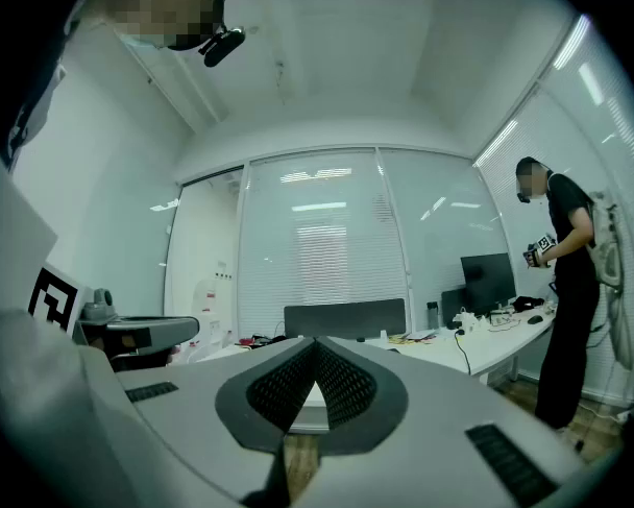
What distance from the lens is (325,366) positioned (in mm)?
87

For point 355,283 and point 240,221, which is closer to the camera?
point 355,283

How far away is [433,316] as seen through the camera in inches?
33.43

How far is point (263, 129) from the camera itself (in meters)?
1.482

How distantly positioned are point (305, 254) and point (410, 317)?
0.849m

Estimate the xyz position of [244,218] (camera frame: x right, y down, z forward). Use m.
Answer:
(-0.607, -0.300, 1.244)

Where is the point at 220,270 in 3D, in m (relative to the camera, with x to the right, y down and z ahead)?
(-0.847, 0.142, 1.258)

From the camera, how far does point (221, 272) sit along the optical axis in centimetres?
125.3

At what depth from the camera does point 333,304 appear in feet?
3.168

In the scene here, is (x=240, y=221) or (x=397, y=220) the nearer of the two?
(x=397, y=220)

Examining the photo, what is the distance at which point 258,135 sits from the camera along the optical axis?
4.811 feet

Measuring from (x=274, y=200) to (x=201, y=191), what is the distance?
0.966 metres

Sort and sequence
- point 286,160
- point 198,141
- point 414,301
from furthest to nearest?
point 198,141, point 286,160, point 414,301

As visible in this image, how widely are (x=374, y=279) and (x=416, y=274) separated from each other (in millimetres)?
306

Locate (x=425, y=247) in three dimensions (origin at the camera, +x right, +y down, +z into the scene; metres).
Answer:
(0.799, -0.051, 1.021)

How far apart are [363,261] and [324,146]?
1112 mm

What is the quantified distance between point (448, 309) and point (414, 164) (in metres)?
1.262

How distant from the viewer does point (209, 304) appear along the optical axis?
4.050ft

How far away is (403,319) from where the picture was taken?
893 millimetres

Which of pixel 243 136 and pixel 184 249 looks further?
pixel 243 136

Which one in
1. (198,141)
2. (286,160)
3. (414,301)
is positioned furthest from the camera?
(198,141)

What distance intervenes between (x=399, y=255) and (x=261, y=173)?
1.395 m

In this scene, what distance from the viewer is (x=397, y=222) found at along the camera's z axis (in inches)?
42.88
